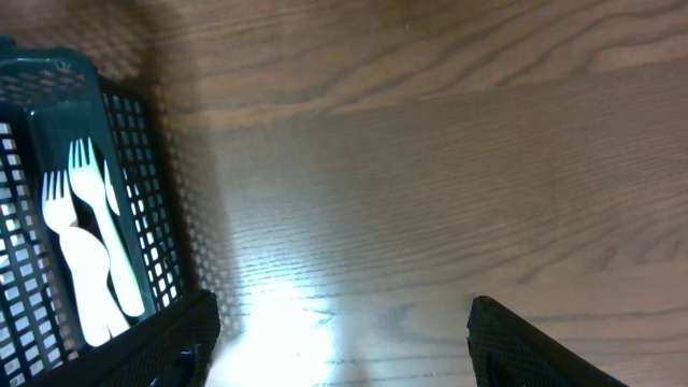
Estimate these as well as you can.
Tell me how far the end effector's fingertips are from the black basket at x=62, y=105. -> Roughly 31.5cm
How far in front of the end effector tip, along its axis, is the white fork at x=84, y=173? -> Roughly 19.1cm
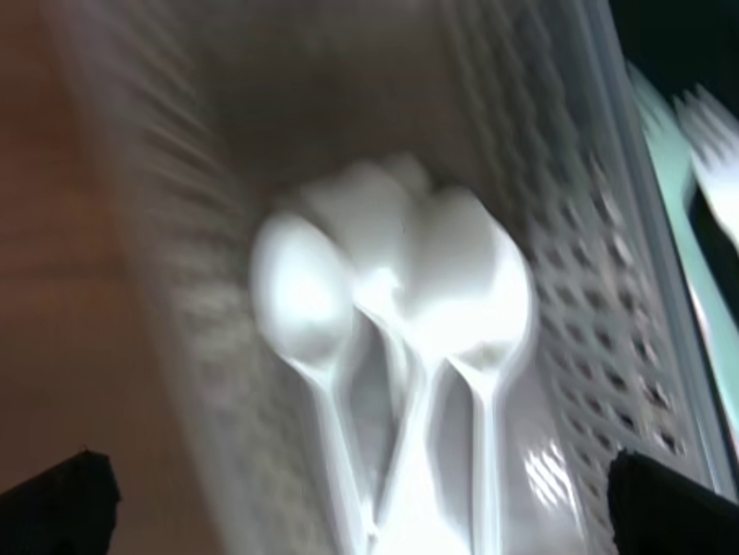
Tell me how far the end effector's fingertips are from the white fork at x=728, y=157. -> Roughly 20.7cm
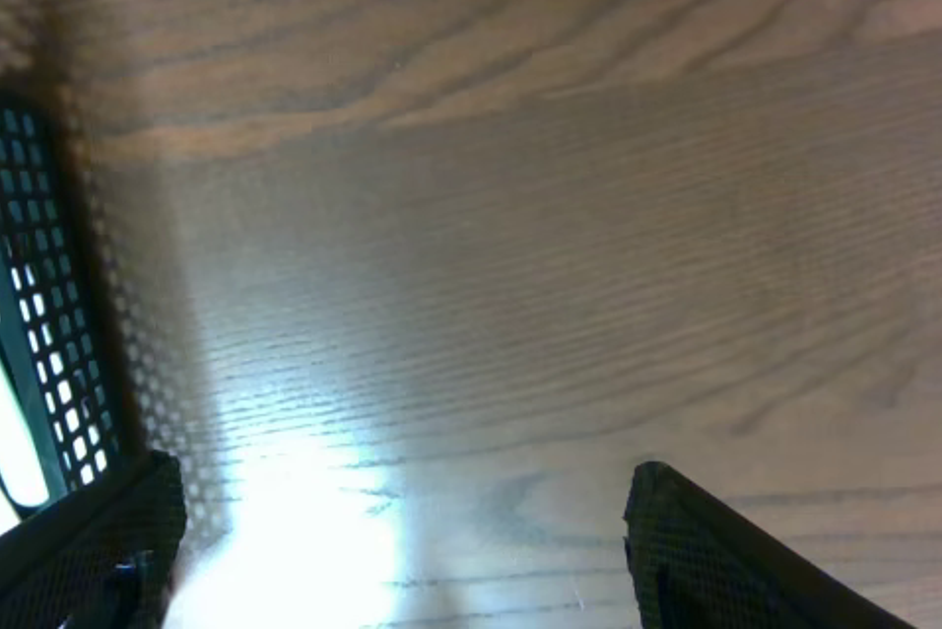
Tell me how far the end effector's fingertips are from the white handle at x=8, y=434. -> Roughly 28.0cm
